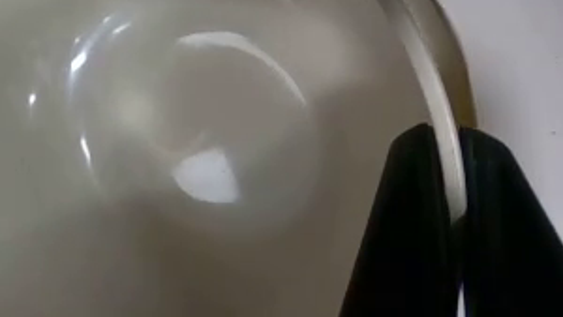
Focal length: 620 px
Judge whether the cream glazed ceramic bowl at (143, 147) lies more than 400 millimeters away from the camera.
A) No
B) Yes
A
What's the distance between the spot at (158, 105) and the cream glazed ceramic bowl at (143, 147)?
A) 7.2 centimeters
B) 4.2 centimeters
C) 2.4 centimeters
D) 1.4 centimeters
D
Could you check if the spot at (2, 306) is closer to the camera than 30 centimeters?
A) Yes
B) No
A
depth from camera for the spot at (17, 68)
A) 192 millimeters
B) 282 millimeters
A
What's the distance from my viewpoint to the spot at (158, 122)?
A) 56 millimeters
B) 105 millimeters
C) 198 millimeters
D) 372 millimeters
C
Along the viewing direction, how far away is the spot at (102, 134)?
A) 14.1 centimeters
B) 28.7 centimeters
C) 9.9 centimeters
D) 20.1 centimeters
D
